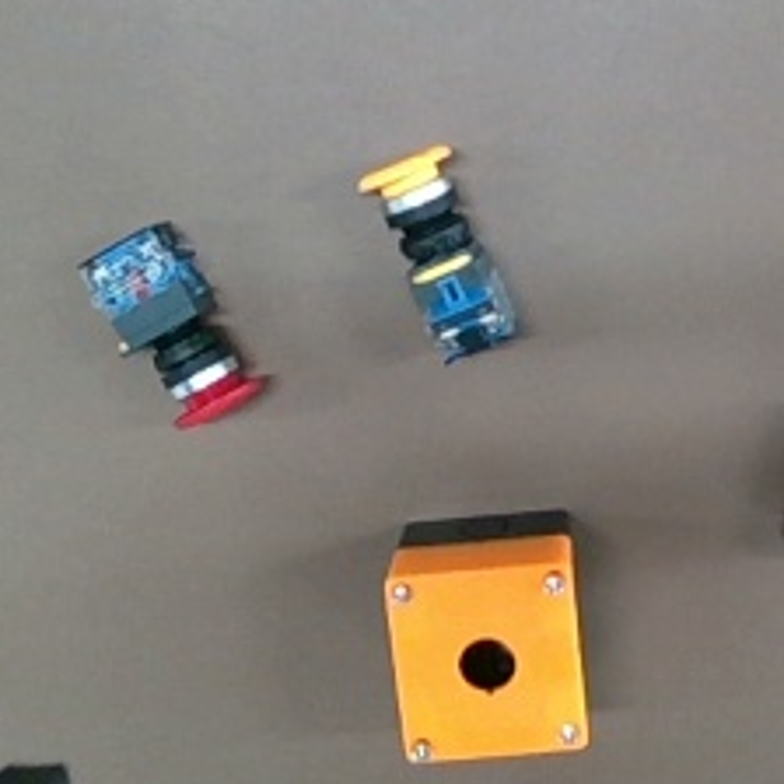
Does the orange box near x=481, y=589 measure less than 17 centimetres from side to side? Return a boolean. True
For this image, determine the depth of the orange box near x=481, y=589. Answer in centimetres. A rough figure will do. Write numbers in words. Fifty-two centimetres
